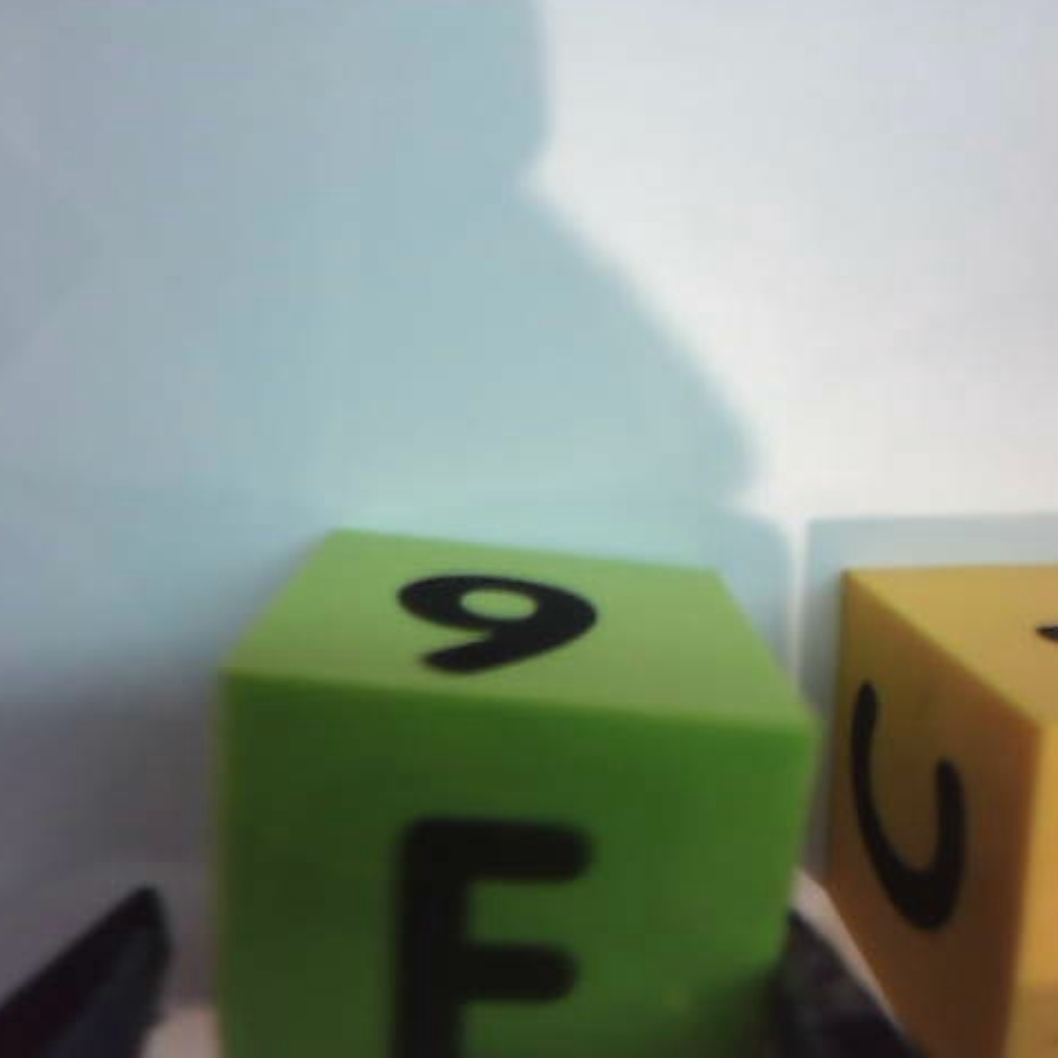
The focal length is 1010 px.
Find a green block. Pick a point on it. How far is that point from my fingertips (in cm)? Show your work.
Where the fingertips would meet: pixel (458, 931), depth ≈ 9.5 cm
Green block: pixel (516, 770), depth ≈ 8.6 cm
Forward = object depth − fingertip depth = 8.6 − 9.5 = -0.9 cm
Right of the fingertips ≈ 0.6 cm
Down from the fingertips ≈ -1.7 cm
Straight-line distance = √(forward² + right² + down²) = √((-0.9)² + 0.6² + (-1.7)²) = 2.0 cm
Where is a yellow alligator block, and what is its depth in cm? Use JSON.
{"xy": [1039, 879], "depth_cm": 9.4}
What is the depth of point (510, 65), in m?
0.119
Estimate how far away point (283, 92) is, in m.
0.118
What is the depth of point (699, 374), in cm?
13.0
